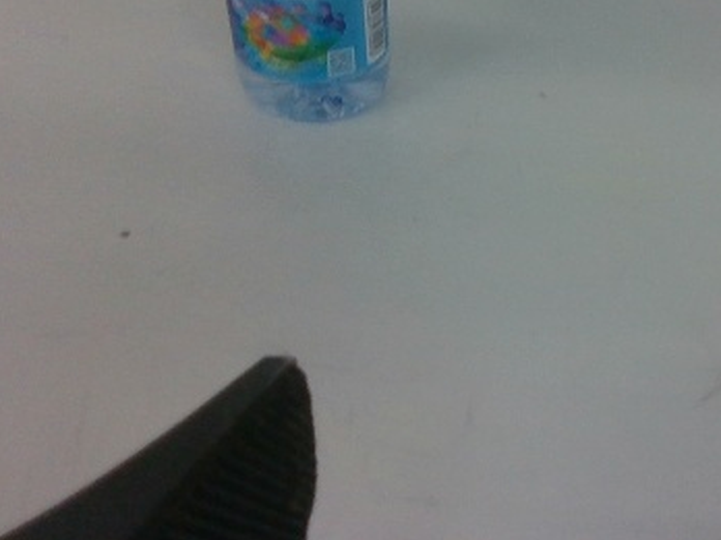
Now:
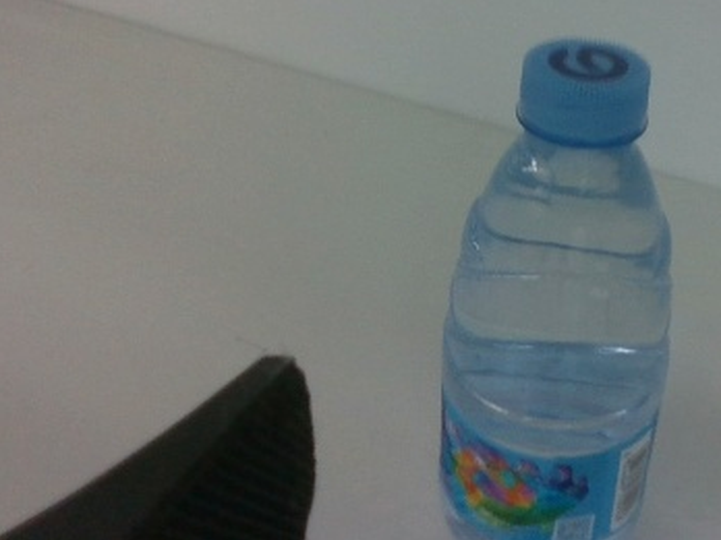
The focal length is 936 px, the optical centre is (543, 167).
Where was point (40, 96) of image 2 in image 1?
out of view
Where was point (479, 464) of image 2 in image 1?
[264, 19]
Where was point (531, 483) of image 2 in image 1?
[304, 21]
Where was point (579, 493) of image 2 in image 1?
[339, 27]
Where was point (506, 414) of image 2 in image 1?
out of view
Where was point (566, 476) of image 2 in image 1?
[327, 12]
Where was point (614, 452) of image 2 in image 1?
out of view
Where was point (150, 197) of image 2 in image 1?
out of view
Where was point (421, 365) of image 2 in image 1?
[200, 27]
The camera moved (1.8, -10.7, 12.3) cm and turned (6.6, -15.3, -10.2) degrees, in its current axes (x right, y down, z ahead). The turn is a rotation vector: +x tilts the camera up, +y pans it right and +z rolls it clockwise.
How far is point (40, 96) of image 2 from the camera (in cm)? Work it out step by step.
Match in image 1: out of view, so can't triangulate
Depth ≈ 51.9 cm
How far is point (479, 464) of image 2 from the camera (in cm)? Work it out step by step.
Match in image 1: (264, 19)
Lens distortion: small
With the camera's turn undone = (264, 19) rotated by (-6.6, 15.3, 10.2) degrees = (542, 109)
Shift in y = 109 - 464 = -355 px
Pixels from centre = 109 - 167 = -58 px
Depth = (focal length × move down - pixels from centre × move ahead) / shift = (936 × (-10.7) - (-58) × 12.3) / (-355) = (-10015.2 - (-713.4)) / (-355) = -9301.8 / (-355) = 26.2 cm
